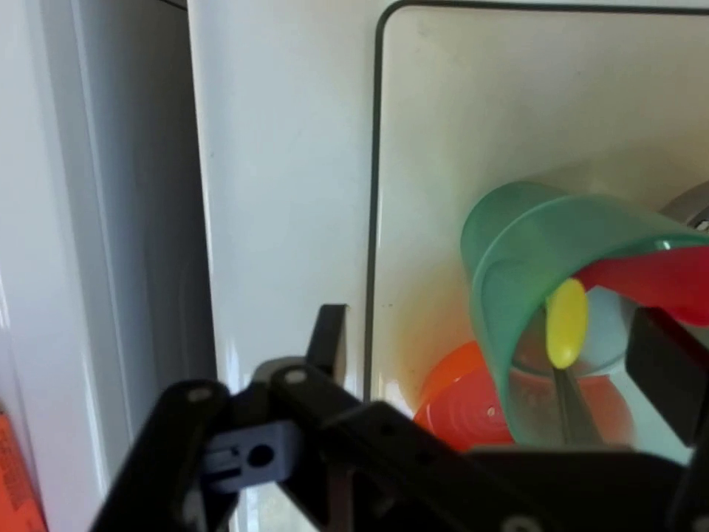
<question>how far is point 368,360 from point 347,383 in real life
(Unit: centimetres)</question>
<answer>Roughly 1.9 cm.</answer>
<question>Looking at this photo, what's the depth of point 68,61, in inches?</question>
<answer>Roughly 10.6 in.</answer>
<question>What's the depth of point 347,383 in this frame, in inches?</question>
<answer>Roughly 12.3 in.</answer>
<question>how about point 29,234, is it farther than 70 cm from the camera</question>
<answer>Nope.</answer>
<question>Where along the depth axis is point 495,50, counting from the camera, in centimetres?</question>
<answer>Roughly 25.6 cm.</answer>
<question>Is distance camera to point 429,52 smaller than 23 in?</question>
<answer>Yep.</answer>
